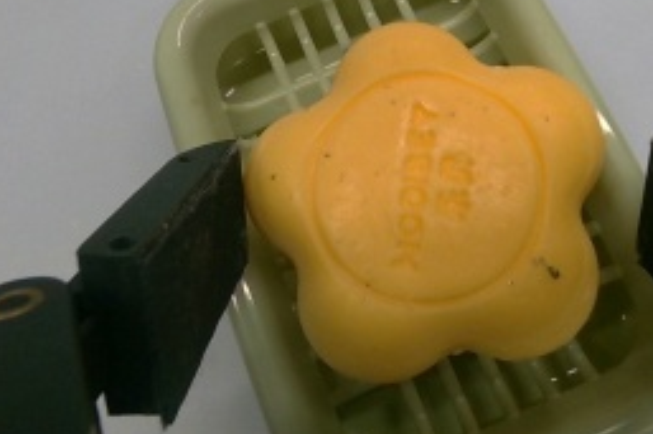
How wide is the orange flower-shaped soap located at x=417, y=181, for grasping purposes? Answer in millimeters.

50 mm

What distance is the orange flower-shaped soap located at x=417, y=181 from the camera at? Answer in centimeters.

That's 7.6 cm.

